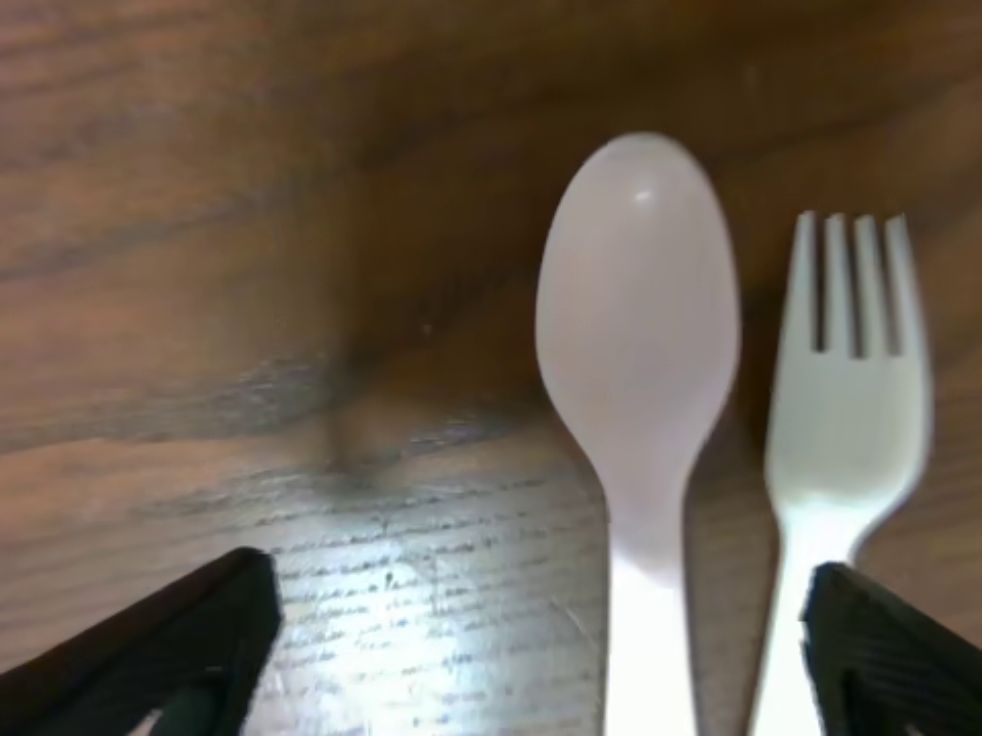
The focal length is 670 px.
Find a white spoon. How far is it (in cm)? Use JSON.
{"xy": [641, 307], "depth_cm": 11.3}
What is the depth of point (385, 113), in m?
0.112
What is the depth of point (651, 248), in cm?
11.1
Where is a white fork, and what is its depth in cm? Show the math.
Position in the image: (845, 389)
Opposite edges: (766, 471), (917, 480)
Size in pixels = sqrt((917 - 766)**2 + (480 - 471)**2) = 151 px
Real size ~ 2.6 cm
Distance from the camera = focal length * real size / size in pixels = 670 * 2.6 / 151 = 11.5 cm
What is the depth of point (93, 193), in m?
0.114
